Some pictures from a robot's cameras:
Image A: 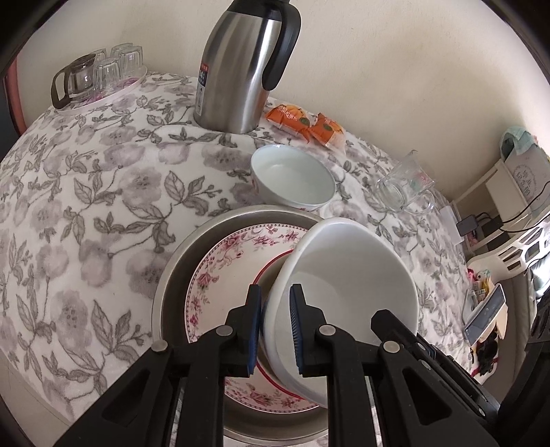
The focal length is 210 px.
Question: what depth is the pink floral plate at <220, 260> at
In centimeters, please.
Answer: 18.5

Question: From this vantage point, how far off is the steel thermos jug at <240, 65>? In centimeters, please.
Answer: 22.0

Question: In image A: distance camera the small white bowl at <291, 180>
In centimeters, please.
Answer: 27.9

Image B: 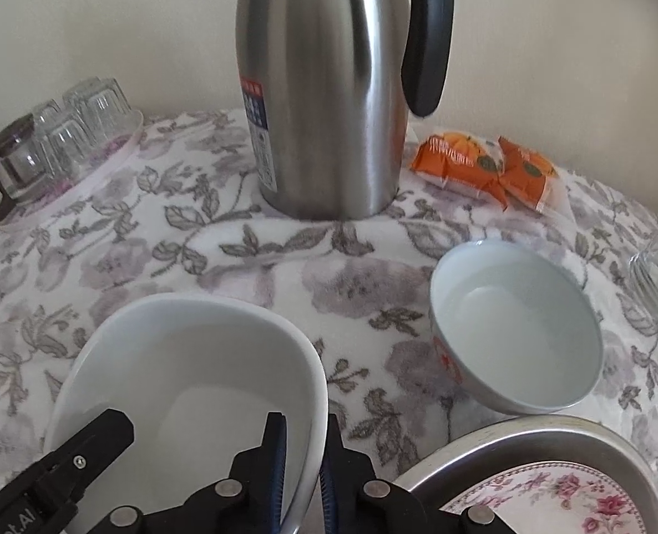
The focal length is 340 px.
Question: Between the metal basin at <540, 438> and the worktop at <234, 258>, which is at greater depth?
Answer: worktop

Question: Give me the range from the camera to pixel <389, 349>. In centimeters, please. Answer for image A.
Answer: 6.2

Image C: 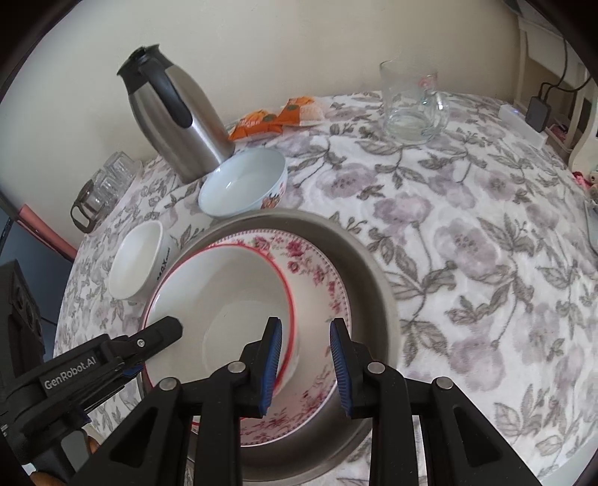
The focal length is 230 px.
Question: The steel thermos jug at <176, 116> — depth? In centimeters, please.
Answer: 22.0

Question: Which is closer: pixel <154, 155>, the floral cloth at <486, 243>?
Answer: floral cloth at <486, 243>

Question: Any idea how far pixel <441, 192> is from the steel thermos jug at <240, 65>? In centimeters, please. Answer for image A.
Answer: 74.3

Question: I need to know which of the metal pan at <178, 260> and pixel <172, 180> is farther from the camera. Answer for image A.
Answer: pixel <172, 180>

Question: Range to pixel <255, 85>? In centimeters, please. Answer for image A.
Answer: 25.4

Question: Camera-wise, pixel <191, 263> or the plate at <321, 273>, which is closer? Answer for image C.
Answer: pixel <191, 263>

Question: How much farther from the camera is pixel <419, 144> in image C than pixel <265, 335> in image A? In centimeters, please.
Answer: 17.8

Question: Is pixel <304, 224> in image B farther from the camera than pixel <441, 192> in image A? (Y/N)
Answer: N

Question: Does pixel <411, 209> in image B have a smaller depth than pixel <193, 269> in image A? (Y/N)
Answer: N

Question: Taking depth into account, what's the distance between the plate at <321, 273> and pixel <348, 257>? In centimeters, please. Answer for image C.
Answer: 2.3

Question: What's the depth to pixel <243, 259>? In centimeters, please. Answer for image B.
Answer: 24.4

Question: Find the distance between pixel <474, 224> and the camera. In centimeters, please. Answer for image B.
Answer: 26.5

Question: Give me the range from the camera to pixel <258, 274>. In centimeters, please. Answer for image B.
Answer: 22.5

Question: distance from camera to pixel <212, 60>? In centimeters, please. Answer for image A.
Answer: 21.2

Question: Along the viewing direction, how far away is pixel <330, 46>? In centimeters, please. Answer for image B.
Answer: 17.5

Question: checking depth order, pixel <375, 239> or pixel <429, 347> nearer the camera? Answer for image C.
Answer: pixel <429, 347>

